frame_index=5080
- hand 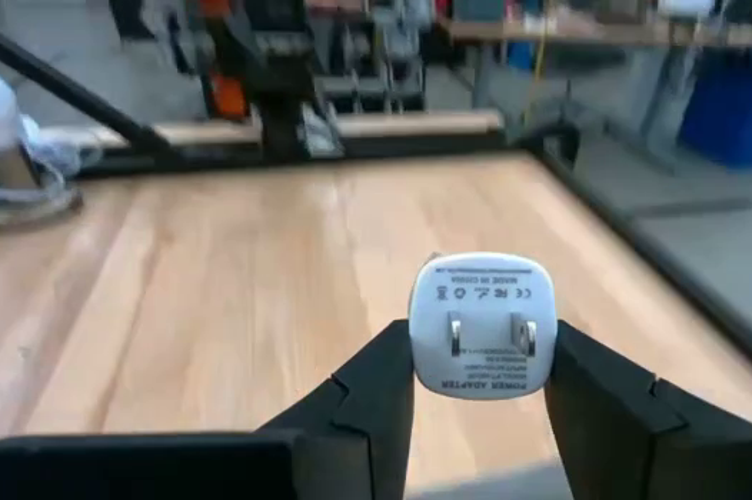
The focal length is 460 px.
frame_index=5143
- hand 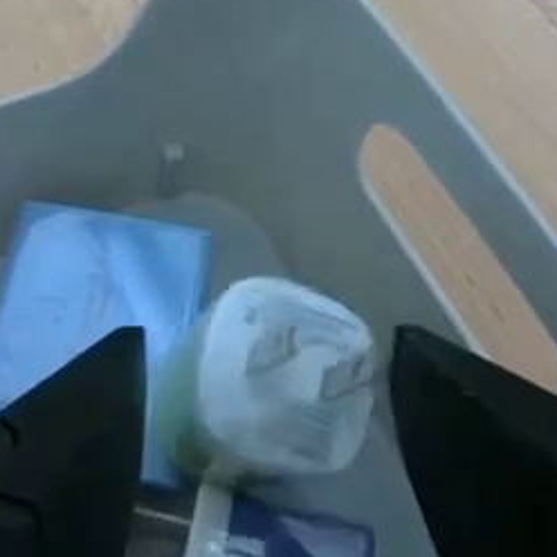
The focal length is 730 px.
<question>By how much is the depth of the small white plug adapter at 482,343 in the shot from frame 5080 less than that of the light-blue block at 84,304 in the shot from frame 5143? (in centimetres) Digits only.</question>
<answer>5.8</answer>
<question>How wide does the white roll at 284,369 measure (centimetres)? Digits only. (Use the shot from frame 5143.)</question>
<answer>2.9</answer>
